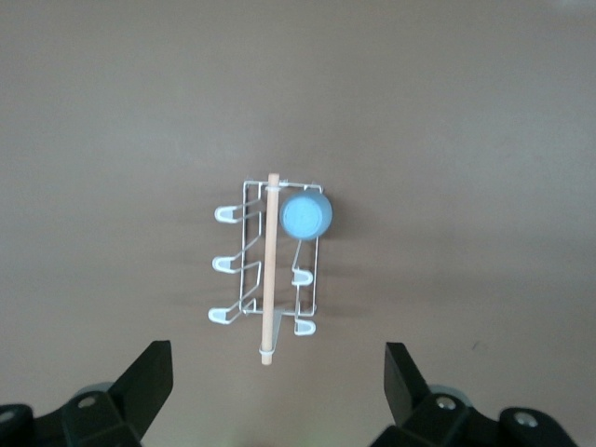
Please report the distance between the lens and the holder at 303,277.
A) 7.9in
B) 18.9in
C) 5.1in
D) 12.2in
B) 18.9in
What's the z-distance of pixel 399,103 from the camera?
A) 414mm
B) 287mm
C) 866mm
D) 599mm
D) 599mm
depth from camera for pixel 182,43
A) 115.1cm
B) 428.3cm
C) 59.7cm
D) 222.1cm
C) 59.7cm
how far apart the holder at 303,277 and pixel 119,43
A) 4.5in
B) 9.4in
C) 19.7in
C) 19.7in
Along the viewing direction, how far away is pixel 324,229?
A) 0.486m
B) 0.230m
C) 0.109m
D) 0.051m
A) 0.486m
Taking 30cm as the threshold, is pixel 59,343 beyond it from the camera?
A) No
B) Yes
B) Yes
